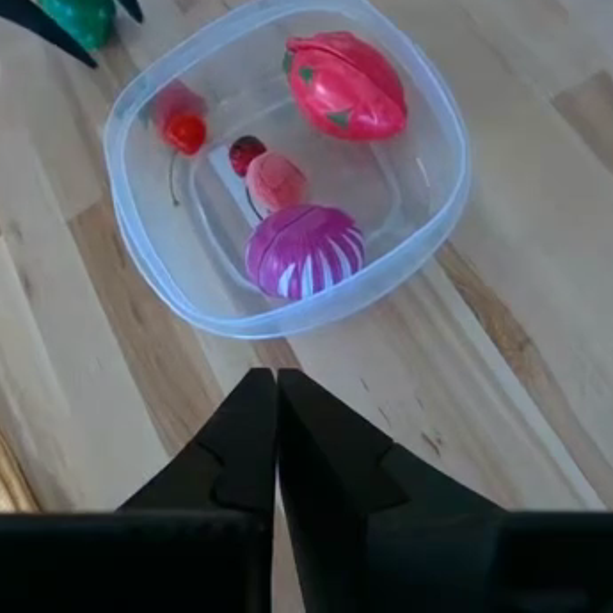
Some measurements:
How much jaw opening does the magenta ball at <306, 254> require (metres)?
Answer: 0.056 metres
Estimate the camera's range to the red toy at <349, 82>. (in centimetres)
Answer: 27.1 centimetres
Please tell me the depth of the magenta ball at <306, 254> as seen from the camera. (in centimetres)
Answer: 26.3 centimetres
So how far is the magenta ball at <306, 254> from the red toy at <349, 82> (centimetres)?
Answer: 8.5 centimetres
